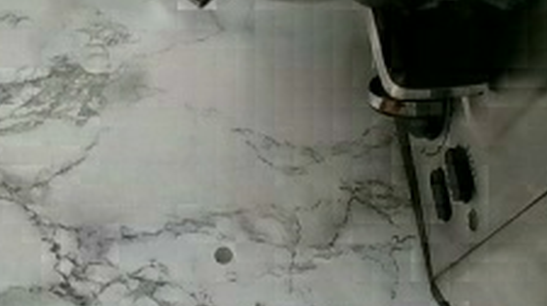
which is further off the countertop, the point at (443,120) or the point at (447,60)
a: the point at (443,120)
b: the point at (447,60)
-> b
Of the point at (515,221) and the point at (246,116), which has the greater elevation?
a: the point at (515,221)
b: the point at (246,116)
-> a
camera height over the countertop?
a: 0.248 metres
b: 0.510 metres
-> a
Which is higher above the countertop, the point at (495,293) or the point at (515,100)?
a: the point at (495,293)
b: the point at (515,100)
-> b
